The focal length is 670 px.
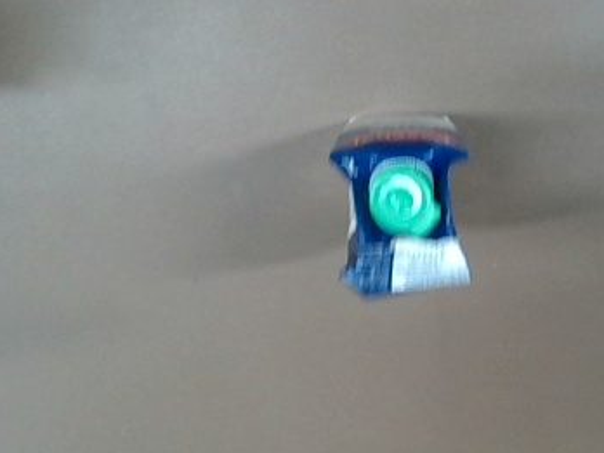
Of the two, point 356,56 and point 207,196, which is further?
point 207,196

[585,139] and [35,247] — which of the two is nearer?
[585,139]

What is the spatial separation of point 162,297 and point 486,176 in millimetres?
273

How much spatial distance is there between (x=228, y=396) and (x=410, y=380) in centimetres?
15.3

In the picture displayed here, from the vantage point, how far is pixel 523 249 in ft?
1.673

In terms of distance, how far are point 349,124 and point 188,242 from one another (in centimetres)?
15.6

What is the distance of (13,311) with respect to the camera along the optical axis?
22.48 inches

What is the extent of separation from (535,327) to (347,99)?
234mm

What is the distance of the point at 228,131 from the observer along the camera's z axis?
516mm

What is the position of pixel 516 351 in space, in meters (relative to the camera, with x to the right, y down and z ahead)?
(0.176, 0.102, 0.531)

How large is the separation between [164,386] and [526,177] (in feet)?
1.117

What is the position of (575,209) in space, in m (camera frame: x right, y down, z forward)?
(0.210, -0.014, 0.499)

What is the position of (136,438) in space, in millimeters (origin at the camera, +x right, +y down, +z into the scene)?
(-141, 182, 588)

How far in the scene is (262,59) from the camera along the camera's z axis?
1.642ft

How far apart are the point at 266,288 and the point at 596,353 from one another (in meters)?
0.275

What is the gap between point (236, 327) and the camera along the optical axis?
1.814ft

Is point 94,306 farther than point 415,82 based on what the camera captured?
Yes

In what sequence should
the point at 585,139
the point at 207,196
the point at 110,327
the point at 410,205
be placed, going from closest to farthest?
the point at 410,205, the point at 585,139, the point at 207,196, the point at 110,327

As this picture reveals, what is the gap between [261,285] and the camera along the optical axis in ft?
1.779

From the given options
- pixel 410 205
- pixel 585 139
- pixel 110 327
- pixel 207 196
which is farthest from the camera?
pixel 110 327

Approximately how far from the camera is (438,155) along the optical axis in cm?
31.9

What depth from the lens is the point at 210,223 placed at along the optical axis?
53.5cm

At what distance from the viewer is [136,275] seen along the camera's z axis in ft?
1.809
